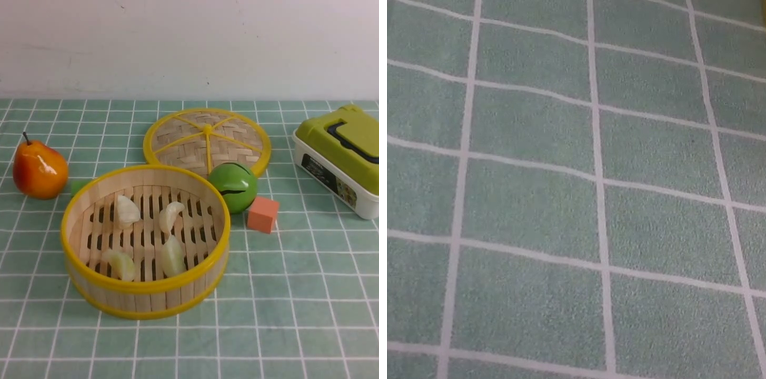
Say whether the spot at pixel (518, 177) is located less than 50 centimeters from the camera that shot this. yep
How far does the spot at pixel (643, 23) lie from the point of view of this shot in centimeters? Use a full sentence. The spot at pixel (643, 23) sits 37.2 centimeters from the camera.
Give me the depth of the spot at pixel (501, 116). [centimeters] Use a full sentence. In camera coordinates, the spot at pixel (501, 116) has a depth of 30.4 centimeters.
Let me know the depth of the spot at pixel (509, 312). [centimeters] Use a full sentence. Judging by eye, the spot at pixel (509, 312) is 24.5 centimeters from the camera.
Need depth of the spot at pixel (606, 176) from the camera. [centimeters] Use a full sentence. The z-distance from the camera to the spot at pixel (606, 176) is 29.8 centimeters.
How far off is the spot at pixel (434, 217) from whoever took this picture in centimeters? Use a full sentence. Measured from the camera, the spot at pixel (434, 217) is 26.2 centimeters away.
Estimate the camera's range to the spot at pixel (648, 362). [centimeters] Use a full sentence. The z-distance from the camera to the spot at pixel (648, 362) is 24.8 centimeters.
